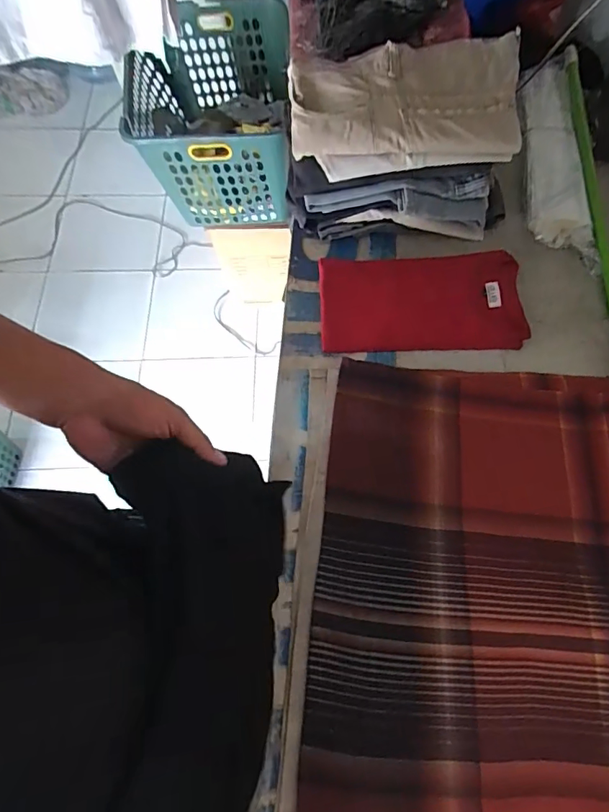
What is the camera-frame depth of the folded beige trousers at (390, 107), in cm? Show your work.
Edges: (290, 120), (516, 94)
True size across the line of sight ≈ 35.1 cm
Size in the image = √((516 - 290)² + (120 - 94)²) = 227 px
Focal length ≈ 470 px
Depth = focal length × true size / size in the image = 470 × 35.1 / 227 = 72.7 cm
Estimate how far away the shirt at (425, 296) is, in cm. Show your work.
Edges: (319, 306), (520, 299)
True size across the line of sight ≈ 33.4 cm
Size in the image = √((520 - 319)² + (306 - 299)²) = 201 px
Depth = focal length × true size / size in the image = 470 × 33.4 / 201 = 78.1 cm
